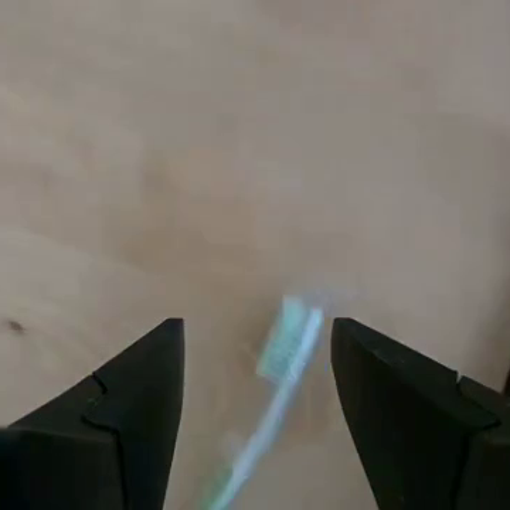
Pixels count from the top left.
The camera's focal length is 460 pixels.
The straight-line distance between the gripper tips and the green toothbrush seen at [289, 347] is 3 in.
